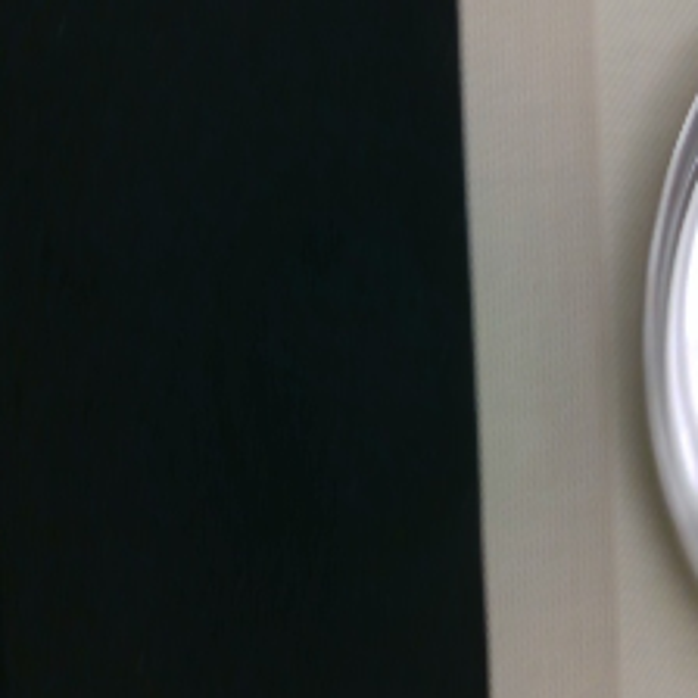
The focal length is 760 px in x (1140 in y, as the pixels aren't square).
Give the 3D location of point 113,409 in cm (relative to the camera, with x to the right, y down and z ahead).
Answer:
(-7.5, 1.2, 23.4)

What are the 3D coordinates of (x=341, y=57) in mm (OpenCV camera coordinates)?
(-6, -60, 235)

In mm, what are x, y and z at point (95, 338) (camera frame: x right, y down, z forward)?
(-80, -2, 233)

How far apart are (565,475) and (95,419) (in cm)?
14.7

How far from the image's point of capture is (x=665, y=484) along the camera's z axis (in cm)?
24.1

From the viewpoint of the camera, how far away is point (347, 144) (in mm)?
236

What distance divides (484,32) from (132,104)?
4.28 inches

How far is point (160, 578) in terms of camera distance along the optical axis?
235 mm

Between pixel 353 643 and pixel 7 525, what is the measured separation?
107 millimetres

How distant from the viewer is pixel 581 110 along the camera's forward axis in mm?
242

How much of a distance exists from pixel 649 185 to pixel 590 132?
0.022m

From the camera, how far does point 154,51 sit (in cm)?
23.1

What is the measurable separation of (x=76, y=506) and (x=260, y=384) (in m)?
0.060

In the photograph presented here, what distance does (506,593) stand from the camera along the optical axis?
244 mm

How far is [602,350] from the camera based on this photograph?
0.244m

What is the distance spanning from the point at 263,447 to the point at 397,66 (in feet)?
0.290

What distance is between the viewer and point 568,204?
0.796 feet

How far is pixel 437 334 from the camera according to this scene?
24.0 cm
